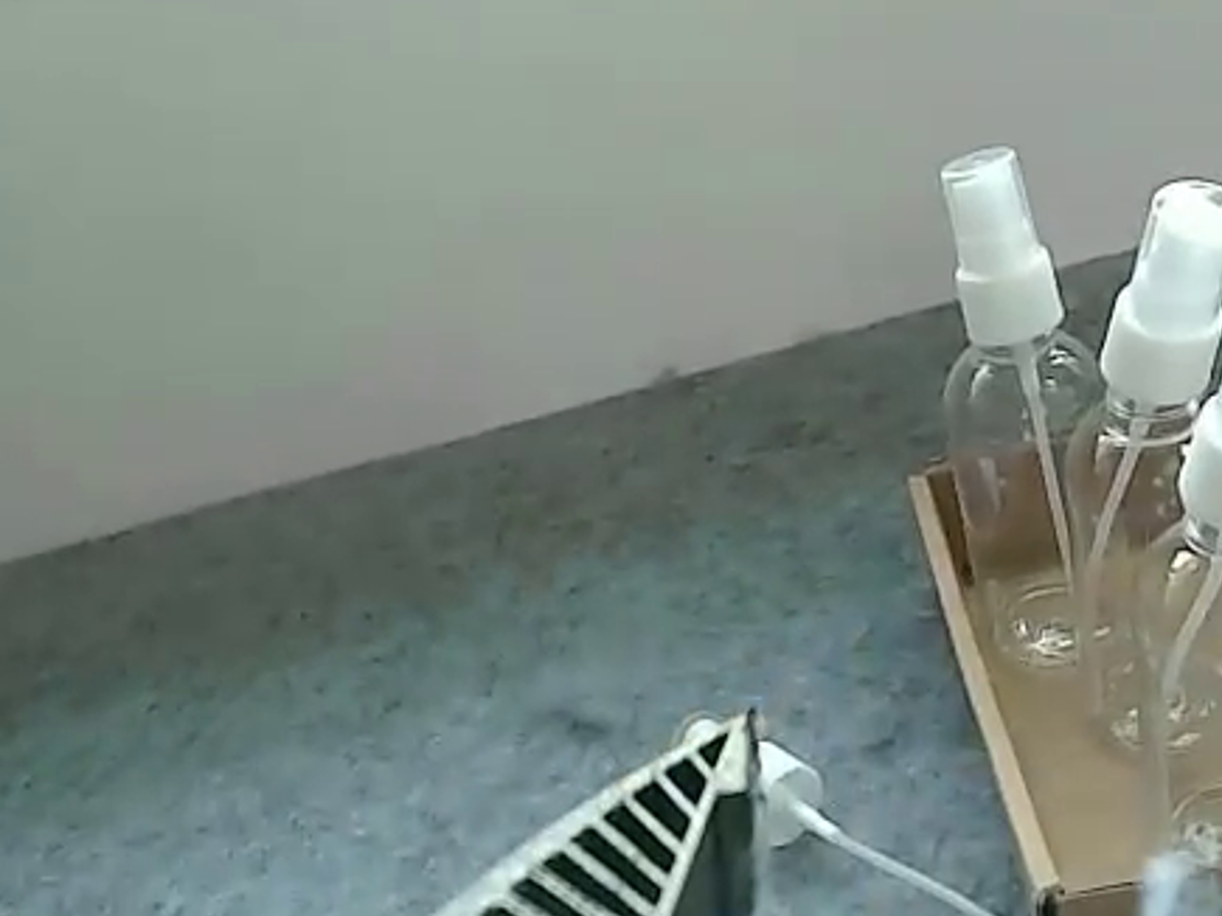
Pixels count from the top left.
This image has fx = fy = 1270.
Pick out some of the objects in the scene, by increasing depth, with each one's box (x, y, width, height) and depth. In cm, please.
white spray nozzle: [941, 146, 124, 200], 28.3 cm
clear spray bottle: [941, 149, 160, 520], 29.8 cm

